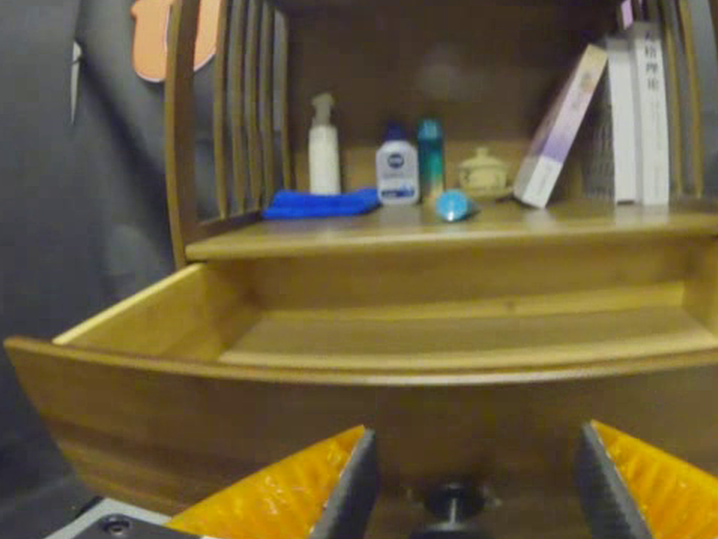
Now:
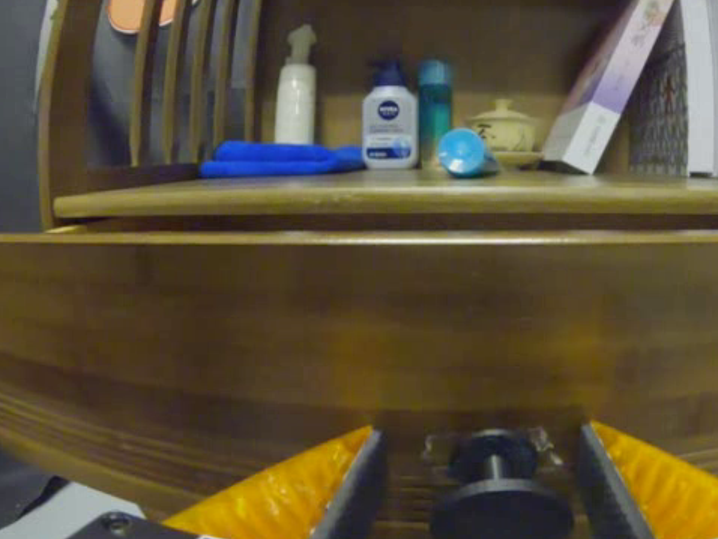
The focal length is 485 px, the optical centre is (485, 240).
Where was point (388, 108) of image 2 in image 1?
[395, 159]
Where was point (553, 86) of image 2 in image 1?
[520, 131]
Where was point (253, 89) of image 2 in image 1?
[287, 143]
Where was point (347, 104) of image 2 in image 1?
[363, 155]
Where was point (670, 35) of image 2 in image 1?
[601, 96]
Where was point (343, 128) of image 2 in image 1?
[361, 174]
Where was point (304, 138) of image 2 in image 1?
[333, 186]
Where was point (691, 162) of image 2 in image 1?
[619, 194]
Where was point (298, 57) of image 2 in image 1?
[322, 119]
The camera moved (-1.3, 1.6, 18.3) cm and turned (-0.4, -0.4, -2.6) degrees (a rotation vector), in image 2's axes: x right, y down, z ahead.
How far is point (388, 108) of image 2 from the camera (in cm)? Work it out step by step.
Same point in image 1: (395, 159)
Lens distortion: too large to triangulate
Depth by eye ≈ 49.9 cm
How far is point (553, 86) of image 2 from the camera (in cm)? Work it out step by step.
Same point in image 1: (520, 131)
Lens distortion: too large to triangulate
Depth by eye ≈ 54.4 cm
